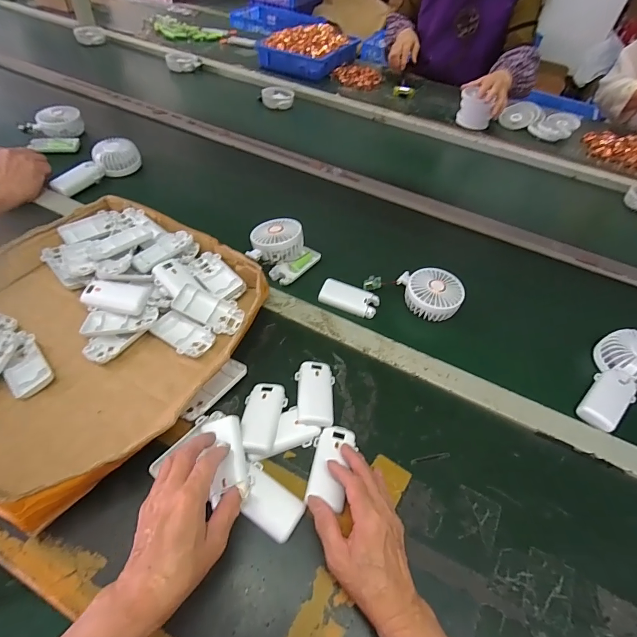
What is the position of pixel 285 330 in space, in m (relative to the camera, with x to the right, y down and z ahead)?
(-0.049, 0.018, 0.555)

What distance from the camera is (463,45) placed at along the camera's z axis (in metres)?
1.157

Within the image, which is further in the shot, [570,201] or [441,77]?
[441,77]

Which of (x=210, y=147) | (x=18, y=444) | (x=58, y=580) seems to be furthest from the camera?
(x=210, y=147)

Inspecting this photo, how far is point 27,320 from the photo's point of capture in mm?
513

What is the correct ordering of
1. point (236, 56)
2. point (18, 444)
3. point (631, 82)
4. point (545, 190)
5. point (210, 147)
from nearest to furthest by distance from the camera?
point (18, 444) → point (210, 147) → point (545, 190) → point (631, 82) → point (236, 56)

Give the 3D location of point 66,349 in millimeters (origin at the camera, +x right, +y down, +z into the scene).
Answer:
(-342, 42, 502)

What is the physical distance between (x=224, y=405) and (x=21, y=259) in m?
0.387

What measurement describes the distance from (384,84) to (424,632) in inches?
52.39

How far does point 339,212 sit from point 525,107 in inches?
27.84

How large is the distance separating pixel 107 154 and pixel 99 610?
0.769m

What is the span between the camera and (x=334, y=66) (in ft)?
3.779

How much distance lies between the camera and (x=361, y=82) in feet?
3.811

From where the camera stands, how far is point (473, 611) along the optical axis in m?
0.358

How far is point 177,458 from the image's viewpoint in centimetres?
34.9

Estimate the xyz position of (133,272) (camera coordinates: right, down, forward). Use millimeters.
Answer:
(-275, -67, 548)

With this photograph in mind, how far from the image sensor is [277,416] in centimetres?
45.4

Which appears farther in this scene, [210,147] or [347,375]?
[210,147]

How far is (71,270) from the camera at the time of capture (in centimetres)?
52.8

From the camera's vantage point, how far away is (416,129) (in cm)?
103.0

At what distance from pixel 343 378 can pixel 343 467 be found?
137 millimetres

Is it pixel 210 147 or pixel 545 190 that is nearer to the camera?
pixel 210 147

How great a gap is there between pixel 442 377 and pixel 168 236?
1.559ft
